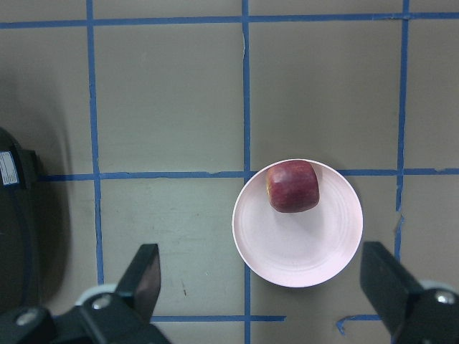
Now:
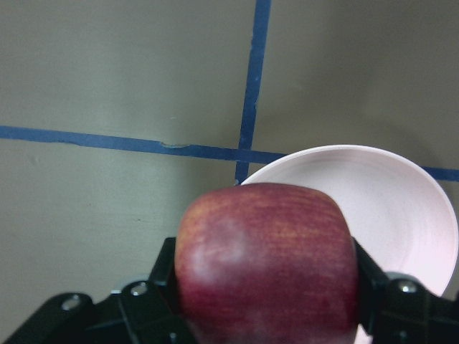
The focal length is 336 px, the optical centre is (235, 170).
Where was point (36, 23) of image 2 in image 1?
[152, 125]
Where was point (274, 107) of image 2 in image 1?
[258, 149]
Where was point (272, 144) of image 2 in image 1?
[260, 166]
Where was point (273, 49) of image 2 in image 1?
[253, 124]
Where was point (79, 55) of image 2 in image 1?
[169, 136]
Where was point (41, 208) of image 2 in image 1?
[149, 213]
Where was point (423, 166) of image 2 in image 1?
[336, 169]
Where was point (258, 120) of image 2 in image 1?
[251, 156]
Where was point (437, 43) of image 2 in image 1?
[325, 112]
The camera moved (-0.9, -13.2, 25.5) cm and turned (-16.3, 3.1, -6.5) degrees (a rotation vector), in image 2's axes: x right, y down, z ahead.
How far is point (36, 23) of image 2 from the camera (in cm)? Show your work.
In image 1: (152, 125)
Lens distortion: small
With the camera's turn undone = (152, 125) rotated by (16.3, -3.1, 6.5) degrees = (136, 8)
Parallax in x = 136 - 36 = 100 px
Pixels from centre = 136 - 235 = -99 px
Depth = (focal length * move right - pixels from centre * move ahead) / parallax = (336 * (-0.9) - (-99) * 25.5) / 100 = (-302.4 - (-2524.5)) / 100 = 2222.1 / 100 = 22.2 cm
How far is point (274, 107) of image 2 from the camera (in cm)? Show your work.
In image 1: (258, 149)
Lens distortion: small
With the camera's turn undone = (258, 149) rotated by (16.3, -3.1, 6.5) degrees = (249, 51)
Parallax in y = 51 - 107 = -56 px
Pixels from centre = 51 - 170 = -119 px
Depth = (focal length * move down - pixels from centre * move ahead) / parallax = (336 * (-13.2) - (-119) * 25.5) / (-56) = (-4435.2 - (-3034.5)) / (-56) = -1400.7 / (-56) = 25.0 cm
